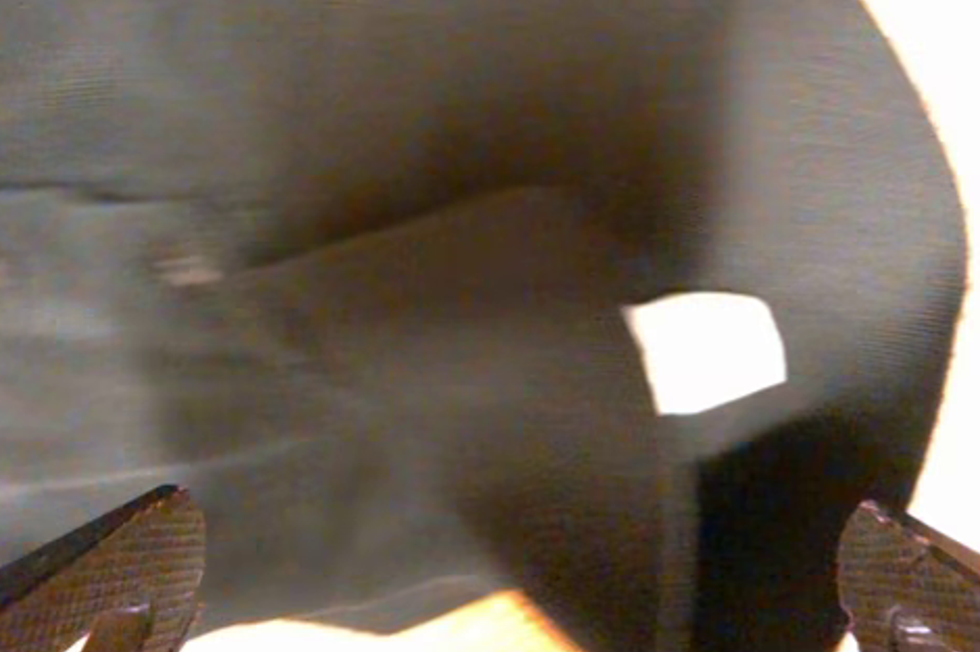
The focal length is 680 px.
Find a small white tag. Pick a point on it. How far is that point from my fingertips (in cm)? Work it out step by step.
Where the fingertips would meet: pixel (519, 524), depth ≈ 9.5 cm
Small white tag: pixel (705, 334), depth ≈ 16.5 cm
Forward = object depth − fingertip depth = 16.5 − 9.5 = 7.0 cm
Right of the fingertips ≈ 4.5 cm
Down from the fingertips ≈ -2.2 cm
Distance = √(forward² + right² + down²) = √(7.0² + 4.5² + (-2.2)²) = 8.6 cm
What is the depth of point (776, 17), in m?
0.149
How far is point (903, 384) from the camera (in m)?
0.164
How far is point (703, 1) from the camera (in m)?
0.149
